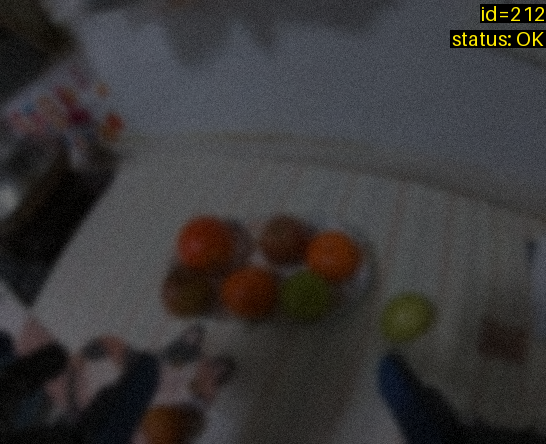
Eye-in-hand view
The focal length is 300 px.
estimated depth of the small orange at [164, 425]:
10 in.
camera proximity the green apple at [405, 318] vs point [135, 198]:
The green apple at [405, 318].
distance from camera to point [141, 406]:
3 in.
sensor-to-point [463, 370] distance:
10 in.
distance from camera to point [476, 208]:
15 in.
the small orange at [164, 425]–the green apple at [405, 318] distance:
11 in.
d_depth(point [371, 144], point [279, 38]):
3 in.
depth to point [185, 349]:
14 in.
